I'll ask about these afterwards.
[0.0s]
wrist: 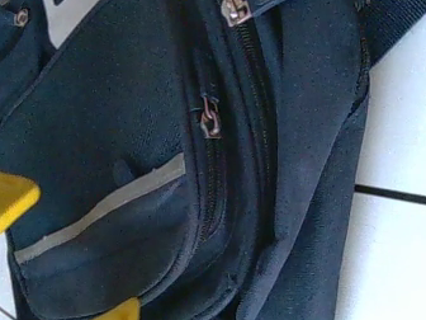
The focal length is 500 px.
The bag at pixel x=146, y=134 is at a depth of 9.6 inches.
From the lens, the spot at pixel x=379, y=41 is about 8.8 inches away.
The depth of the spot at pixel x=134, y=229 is 9.8 inches.
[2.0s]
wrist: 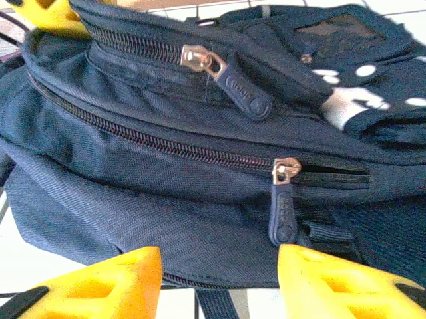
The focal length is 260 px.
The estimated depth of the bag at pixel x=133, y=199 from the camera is 4.9 inches.
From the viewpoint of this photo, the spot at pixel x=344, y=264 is 2.9 inches away.
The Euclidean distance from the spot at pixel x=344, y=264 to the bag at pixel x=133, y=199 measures 3.6 inches.
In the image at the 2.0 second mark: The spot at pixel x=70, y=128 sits 5.0 inches from the camera.
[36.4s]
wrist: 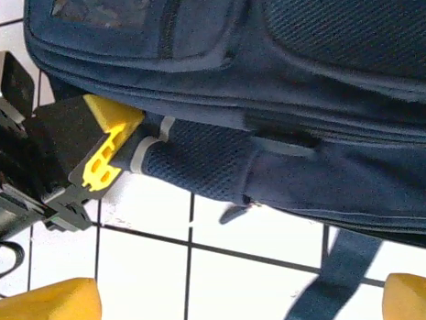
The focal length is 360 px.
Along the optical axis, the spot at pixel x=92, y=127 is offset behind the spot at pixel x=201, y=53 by 2.1 inches.
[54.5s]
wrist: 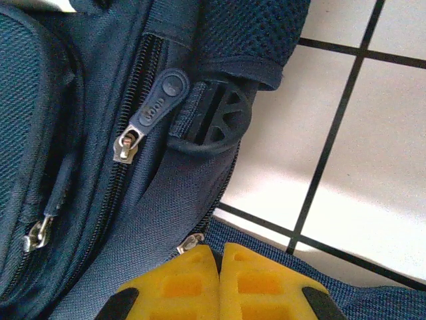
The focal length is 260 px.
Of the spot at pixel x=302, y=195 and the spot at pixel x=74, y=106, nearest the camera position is the spot at pixel x=74, y=106.
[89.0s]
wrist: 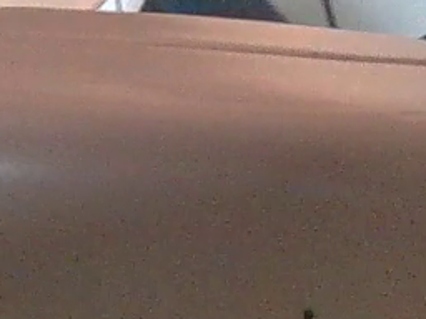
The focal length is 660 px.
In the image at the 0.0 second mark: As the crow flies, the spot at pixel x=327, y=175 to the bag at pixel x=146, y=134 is 3.5 inches.
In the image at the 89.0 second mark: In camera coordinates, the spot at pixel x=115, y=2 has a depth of 23.6 inches.
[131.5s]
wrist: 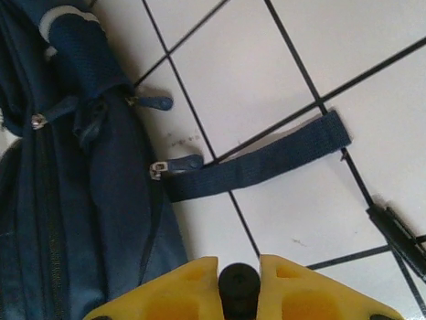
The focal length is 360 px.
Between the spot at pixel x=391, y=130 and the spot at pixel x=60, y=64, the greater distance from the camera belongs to the spot at pixel x=60, y=64.
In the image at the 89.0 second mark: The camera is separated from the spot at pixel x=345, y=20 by 16.3 inches.
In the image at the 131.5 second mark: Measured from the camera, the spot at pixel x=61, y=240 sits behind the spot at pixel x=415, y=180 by 2.7 inches.
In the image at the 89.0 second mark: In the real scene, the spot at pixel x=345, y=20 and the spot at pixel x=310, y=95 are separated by 15.0 inches, point to point.
